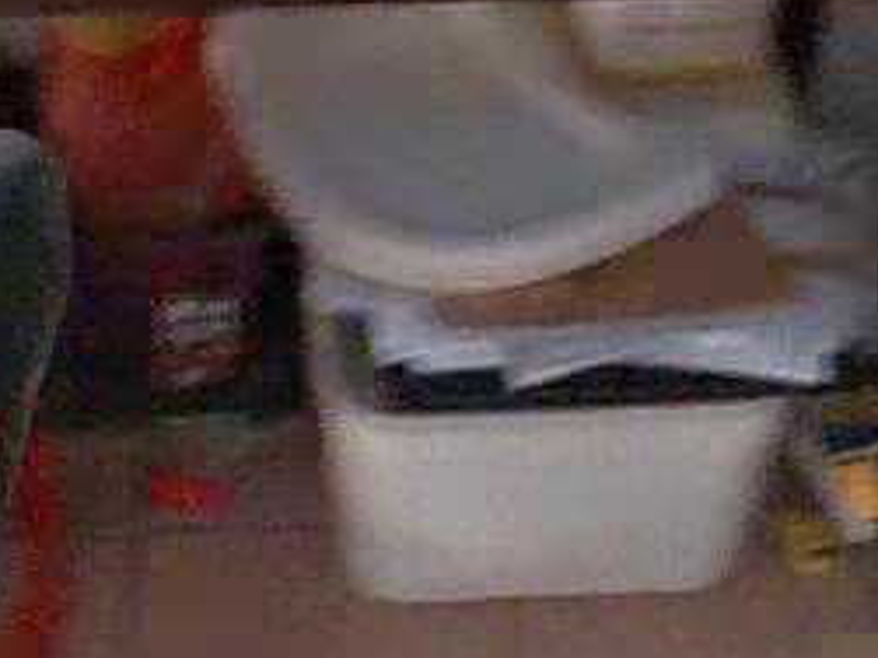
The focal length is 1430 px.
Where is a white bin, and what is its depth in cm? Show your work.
Location: (603, 498)
Edge pixels: (327, 452), (748, 526)
Size in pixels = √((748 - 327)² + (526 - 452)²) = 427 px
Actual size ≈ 30.0 cm
Depth = focal length · actual size / size in pixels = 1430 · 30.0 / 427 = 100.5 cm
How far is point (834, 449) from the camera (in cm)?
102.1
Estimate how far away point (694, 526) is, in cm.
98.5
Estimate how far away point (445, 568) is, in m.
1.00
